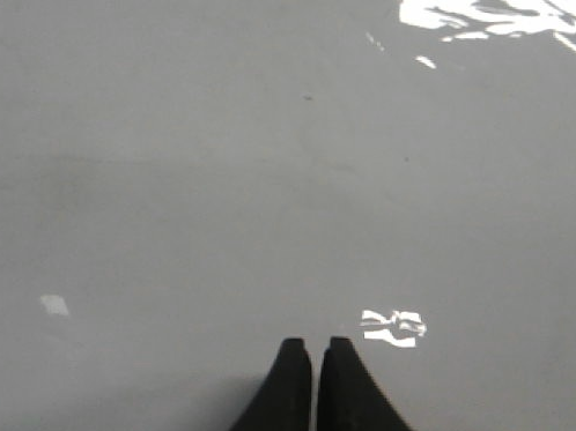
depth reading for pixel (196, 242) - 15.2 centimeters.
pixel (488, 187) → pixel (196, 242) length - 7.8 centimeters.
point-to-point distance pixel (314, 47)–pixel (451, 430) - 10.6 centimeters.
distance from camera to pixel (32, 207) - 15.6 centimeters.
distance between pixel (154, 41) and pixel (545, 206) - 11.3 centimeters.
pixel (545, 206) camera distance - 14.5 centimeters.
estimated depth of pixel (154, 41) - 15.9 centimeters.
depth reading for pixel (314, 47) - 15.5 centimeters.
